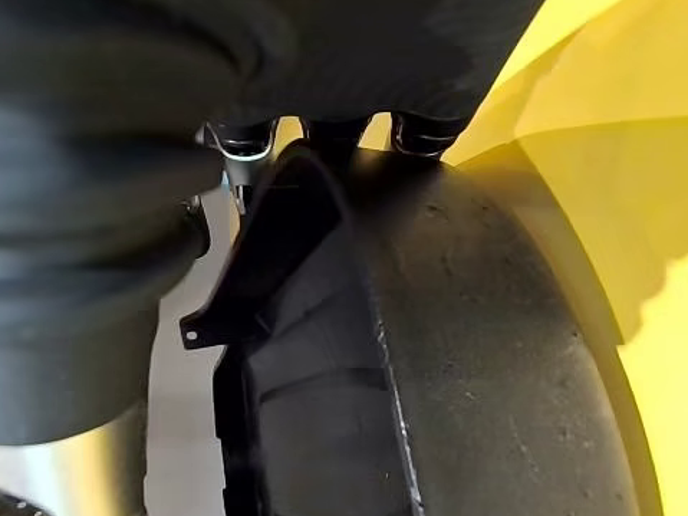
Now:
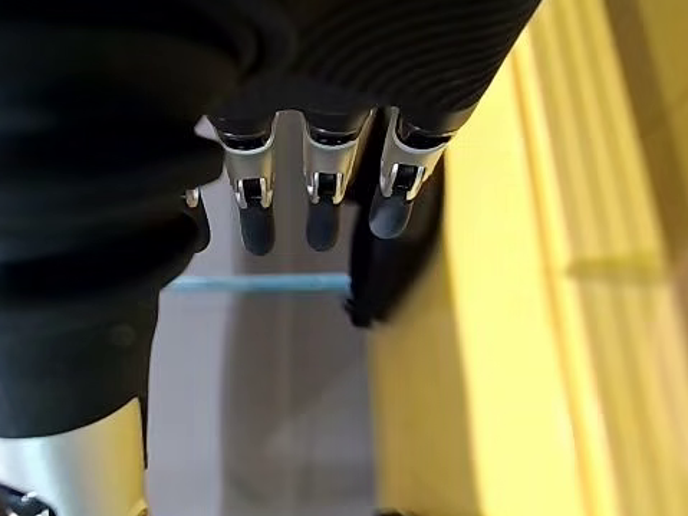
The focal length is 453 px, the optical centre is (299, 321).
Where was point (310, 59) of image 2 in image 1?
on the gripper
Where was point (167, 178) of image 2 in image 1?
on the gripper
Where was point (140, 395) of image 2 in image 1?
on the gripper
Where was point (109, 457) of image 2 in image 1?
on the gripper
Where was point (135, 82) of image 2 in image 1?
on the gripper
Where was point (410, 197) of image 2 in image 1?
moved
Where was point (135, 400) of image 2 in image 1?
on the gripper
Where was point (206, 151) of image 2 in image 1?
on the gripper
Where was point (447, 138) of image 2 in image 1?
on the gripper
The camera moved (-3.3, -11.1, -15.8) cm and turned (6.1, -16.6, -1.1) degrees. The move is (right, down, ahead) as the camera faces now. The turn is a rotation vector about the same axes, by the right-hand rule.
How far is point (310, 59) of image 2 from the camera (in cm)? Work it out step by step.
Match in image 1: it moves with the camera, so can't triangulate
Estimated depth ≈ 7.4 cm
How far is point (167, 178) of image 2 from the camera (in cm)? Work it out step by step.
Match in image 1: it moves with the camera, so can't triangulate
Estimated depth ≈ 5.7 cm
